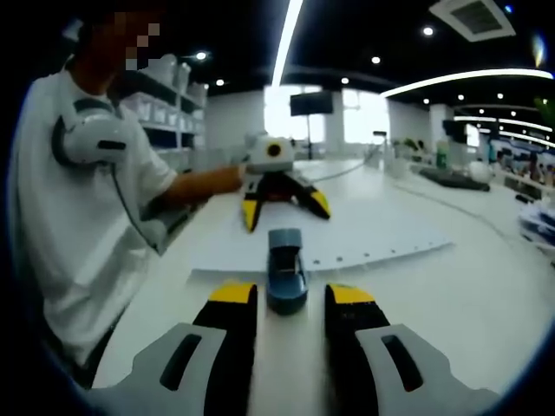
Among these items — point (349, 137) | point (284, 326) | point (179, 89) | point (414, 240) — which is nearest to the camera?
point (284, 326)

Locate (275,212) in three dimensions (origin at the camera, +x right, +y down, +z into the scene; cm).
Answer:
(-2.0, 1.7, 30.3)

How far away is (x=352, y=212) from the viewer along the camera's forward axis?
282 mm

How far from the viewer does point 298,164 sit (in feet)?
3.266

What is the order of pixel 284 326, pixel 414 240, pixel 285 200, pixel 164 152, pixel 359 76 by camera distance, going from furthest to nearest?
pixel 359 76, pixel 164 152, pixel 285 200, pixel 414 240, pixel 284 326

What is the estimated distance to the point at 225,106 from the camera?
12.842ft

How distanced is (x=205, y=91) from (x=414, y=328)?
426.3 cm

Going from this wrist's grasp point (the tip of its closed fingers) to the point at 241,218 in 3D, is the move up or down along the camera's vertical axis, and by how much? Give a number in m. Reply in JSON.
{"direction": "up", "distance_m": 0.030}

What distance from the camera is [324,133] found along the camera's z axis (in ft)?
14.190

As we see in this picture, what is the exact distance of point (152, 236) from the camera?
0.405 meters

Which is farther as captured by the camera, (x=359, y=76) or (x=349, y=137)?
(x=349, y=137)

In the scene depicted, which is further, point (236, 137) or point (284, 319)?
point (236, 137)

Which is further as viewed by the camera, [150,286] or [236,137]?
[236,137]

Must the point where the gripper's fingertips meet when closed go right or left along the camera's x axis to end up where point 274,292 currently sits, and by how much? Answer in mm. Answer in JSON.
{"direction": "left", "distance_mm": 19}

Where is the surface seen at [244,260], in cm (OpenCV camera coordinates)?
(-4.3, 5.8, 17.5)

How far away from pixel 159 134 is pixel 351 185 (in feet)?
6.989

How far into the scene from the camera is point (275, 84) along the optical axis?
12.629 feet

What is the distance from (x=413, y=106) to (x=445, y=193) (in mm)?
5757

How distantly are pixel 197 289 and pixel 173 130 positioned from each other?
246.3 cm

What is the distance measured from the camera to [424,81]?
270.0 cm

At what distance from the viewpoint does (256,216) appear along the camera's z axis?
0.253 m

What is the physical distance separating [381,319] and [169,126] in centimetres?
247.6

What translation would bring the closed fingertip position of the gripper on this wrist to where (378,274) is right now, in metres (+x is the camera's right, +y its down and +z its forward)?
(0.068, 0.007, 0.011)

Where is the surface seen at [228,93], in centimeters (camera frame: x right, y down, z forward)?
(-145.8, -270.8, 381.6)

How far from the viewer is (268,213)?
0.988 ft

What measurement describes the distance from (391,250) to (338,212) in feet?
0.406

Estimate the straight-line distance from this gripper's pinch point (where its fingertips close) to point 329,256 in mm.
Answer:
56
